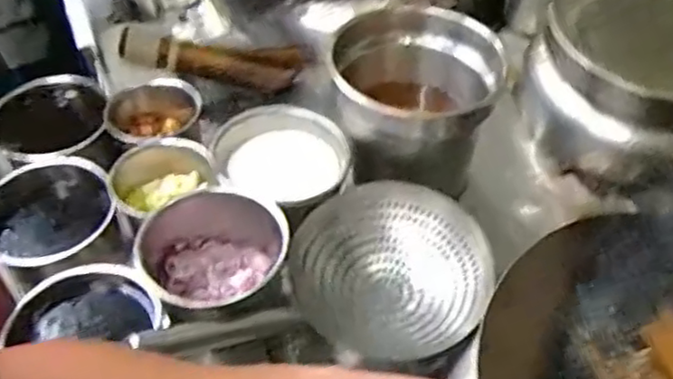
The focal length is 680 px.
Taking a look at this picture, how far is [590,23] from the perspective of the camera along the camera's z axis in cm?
116.0

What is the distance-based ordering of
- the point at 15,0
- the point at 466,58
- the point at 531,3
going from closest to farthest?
the point at 466,58 → the point at 15,0 → the point at 531,3

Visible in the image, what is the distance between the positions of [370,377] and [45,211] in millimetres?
579

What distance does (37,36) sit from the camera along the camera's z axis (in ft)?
3.645

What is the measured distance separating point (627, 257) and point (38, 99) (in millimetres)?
818

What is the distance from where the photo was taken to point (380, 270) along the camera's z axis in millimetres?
881

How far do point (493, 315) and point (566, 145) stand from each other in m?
0.507

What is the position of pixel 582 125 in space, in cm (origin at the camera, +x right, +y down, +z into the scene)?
(37.7, -9.8, 102.7)

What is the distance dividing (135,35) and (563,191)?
2.376 feet

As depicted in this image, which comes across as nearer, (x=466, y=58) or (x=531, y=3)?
(x=466, y=58)

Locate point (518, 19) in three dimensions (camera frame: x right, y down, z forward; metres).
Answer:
(0.365, -0.340, 1.352)

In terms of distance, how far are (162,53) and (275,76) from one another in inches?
7.50

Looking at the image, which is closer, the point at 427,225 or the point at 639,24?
the point at 427,225

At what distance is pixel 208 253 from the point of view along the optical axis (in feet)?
2.836

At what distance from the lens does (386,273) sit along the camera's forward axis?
0.877 meters

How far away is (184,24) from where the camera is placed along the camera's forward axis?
1.336 m

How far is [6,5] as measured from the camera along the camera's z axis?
1.071 meters

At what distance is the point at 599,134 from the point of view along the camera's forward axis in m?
1.004

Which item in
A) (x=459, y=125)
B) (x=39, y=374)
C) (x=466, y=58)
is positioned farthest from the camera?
(x=466, y=58)

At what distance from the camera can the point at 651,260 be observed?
2.370ft

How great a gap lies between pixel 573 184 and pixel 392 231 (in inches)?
13.94

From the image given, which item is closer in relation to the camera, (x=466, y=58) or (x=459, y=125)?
(x=459, y=125)

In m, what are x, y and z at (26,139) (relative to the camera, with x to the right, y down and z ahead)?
(-0.449, -0.072, 1.012)
